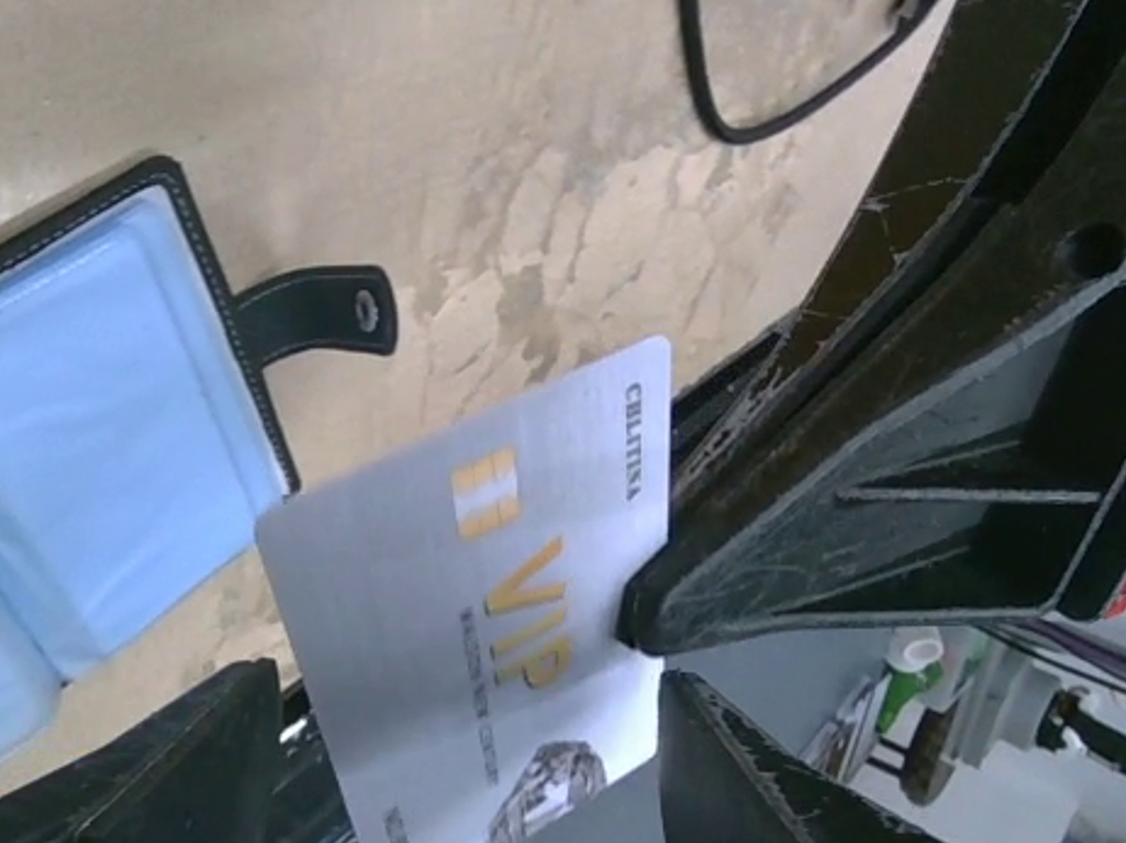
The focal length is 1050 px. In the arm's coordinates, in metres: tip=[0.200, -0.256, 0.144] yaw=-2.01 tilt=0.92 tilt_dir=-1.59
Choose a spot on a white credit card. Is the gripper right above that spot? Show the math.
White credit card: at (456, 559)
Going straight down, the gripper lands at: (464, 685)
Gap right in the image ≈ -0.009 m
Gap up in the image ≈ 0.028 m
Image right, in the arm's axes = (cos(yaw), sin(yaw)) = (cos(-2.01), sin(-2.01)) = (-0.425, -0.905)
Image up, in the arm's axes = (-sin(yaw), cos(yaw)) = (0.905, -0.425)
Move = gap right × image right + gap up × image up = -0.009 × (-0.425, -0.905) + 0.028 × (0.905, -0.425) = (0.029, -0.004) m
New position = tip + move = (0.200, -0.256) + (0.029, -0.004) = (0.229, -0.260) m
Distance to move = √(0.029² + (-0.004)²) = 0.029 m
Lined up (within 0.02 m)? 0.029 ≥ 0.02, so no
